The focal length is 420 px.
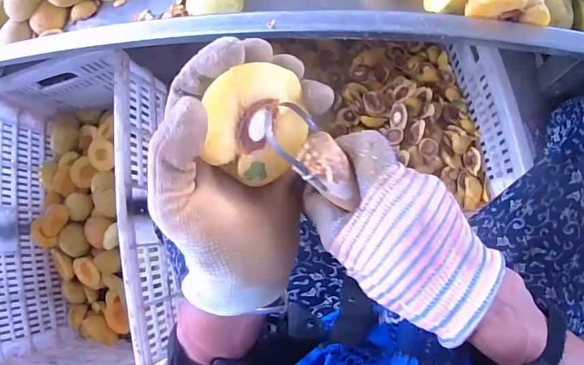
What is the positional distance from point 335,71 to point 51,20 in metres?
0.471

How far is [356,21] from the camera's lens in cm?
33.3

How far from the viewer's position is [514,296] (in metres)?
0.206

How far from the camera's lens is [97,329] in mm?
738

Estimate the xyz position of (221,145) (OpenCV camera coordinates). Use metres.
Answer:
(-0.035, -0.019, 0.209)

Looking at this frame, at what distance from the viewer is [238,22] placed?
353mm

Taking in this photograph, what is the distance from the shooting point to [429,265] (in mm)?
191

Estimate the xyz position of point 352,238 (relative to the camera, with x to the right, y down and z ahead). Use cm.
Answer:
(3.0, 2.8, 20.7)

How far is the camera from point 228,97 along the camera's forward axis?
203mm

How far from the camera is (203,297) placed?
22.3 centimetres

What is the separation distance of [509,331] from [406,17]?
255 millimetres

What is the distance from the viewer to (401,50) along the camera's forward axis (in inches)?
27.32

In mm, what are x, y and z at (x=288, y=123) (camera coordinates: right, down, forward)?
(-2, -31, 222)

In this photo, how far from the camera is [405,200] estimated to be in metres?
0.192
